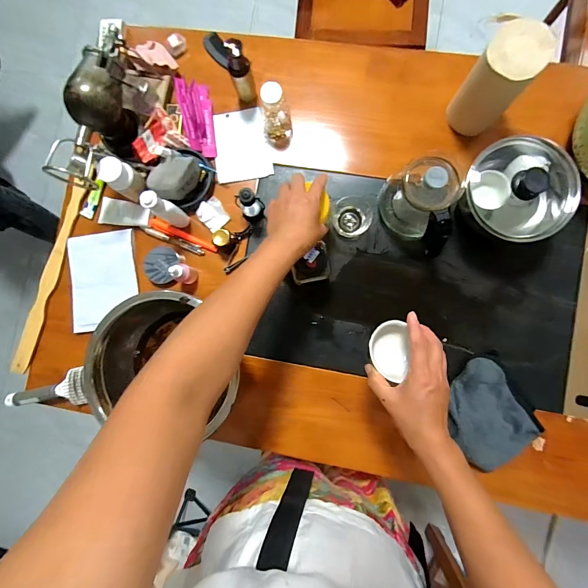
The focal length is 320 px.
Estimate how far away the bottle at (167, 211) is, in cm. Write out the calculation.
Opposite edges: (139, 195), (189, 225)
Actual span ≈ 10.2 cm
Apparent span = √((189 - 139)² + (225 - 195)²) = 58 px
Distance from the camera = focal length × actual span / apparent span = 320 × 10.2 / 58 = 56.3 cm
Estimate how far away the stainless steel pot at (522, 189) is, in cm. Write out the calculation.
Opposite edges: (464, 191), (581, 190)
Actual span ≈ 19.4 cm
Apparent span = √((581 - 464)² + (191 - 190)²) = 117 px
Distance from the camera = focal length × actual span / apparent span = 320 × 19.4 / 117 = 53.1 cm
